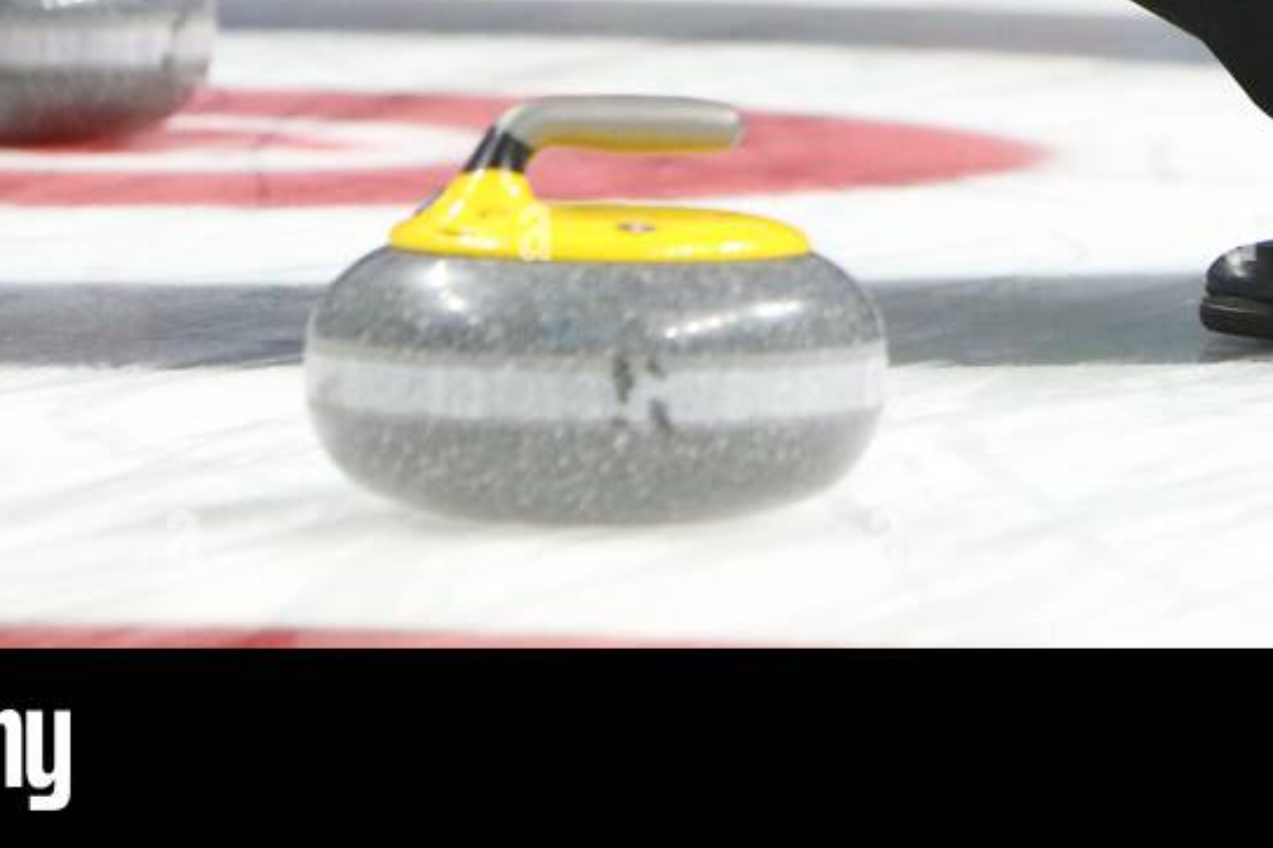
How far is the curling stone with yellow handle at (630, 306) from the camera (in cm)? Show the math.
Edges: (303, 339), (888, 339)
Actual size ≈ 26.4 cm
Size in the image = 888 − 303 = 585 px
Focal length ≈ 8740 px
Distance = focal length × actual size / size in the image = 8740 × 26.4 / 585 = 394.4 cm
